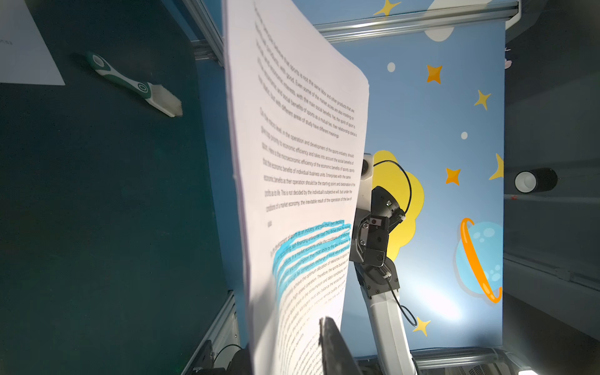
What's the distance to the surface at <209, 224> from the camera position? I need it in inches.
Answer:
It's about 23.0in away.
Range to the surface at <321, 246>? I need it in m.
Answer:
About 0.136m from the camera.
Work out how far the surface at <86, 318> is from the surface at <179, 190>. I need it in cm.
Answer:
It's about 25.7cm.
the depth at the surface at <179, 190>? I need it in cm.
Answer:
The camera is 44.8cm from the surface at <179, 190>.
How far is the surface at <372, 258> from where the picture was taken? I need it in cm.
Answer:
Roughly 28.6cm.
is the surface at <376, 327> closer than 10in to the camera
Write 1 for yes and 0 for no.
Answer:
0
